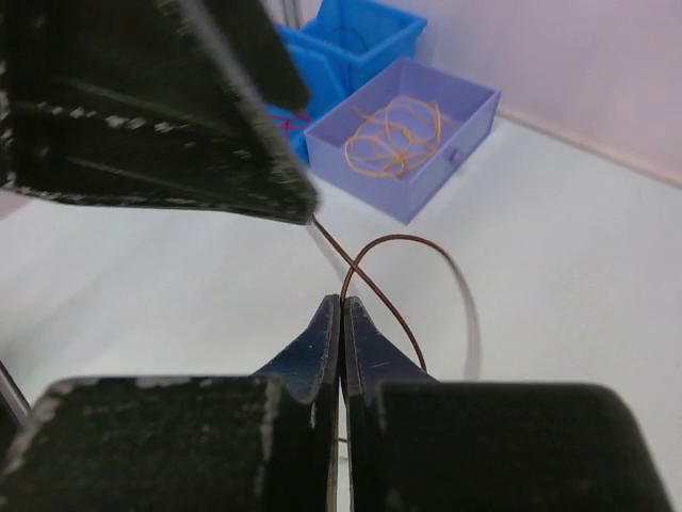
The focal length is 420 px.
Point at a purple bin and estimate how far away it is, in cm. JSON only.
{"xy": [467, 101], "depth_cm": 61.1}
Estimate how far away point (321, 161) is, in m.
0.561
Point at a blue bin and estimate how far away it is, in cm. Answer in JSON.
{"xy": [360, 34], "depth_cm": 71.7}
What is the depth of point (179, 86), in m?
0.103
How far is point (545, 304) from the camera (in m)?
0.455
